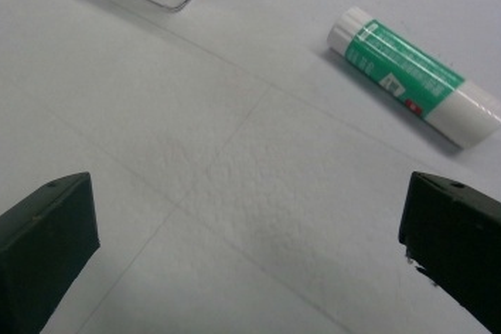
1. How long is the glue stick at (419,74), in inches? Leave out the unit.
3.8
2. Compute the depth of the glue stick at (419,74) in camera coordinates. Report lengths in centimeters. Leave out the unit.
15.7
